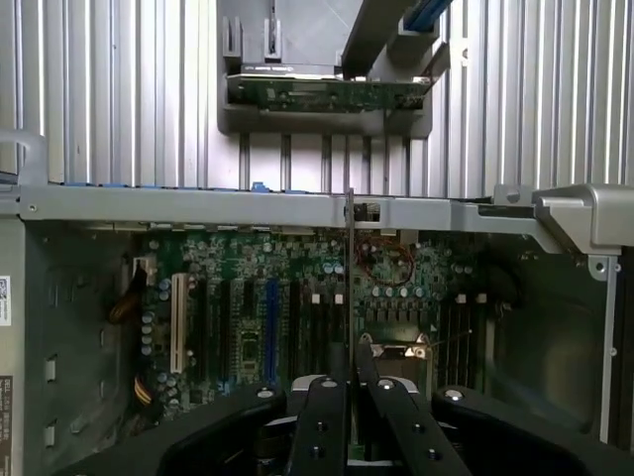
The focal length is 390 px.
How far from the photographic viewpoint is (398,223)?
211 millimetres

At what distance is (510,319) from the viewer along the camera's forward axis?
0.34m

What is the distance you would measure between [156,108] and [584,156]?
0.43 meters

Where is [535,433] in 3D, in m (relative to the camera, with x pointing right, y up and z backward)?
(0.047, -0.041, -0.083)

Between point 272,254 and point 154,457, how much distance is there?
284 mm

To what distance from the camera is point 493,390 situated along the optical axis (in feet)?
1.20

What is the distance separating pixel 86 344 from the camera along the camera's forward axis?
26.4 centimetres

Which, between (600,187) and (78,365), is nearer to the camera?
(600,187)

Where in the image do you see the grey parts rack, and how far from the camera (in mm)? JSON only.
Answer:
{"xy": [327, 119], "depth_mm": 370}

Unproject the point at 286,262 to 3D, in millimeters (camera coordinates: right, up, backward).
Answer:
(-27, -18, -358)

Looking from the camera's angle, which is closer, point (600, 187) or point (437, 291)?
point (600, 187)

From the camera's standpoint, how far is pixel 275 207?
0.668 ft

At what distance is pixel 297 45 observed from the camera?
36.3 centimetres

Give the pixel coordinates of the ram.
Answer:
[352, 268]

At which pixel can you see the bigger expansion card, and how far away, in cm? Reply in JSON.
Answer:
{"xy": [327, 93], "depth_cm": 31.4}

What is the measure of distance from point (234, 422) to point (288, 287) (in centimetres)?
26.7

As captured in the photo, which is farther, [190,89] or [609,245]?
[190,89]

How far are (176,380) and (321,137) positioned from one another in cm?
26.2

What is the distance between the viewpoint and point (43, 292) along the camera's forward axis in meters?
0.21

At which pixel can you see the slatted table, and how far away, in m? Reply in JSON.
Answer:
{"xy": [100, 100], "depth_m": 0.354}

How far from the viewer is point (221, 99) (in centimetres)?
36.2
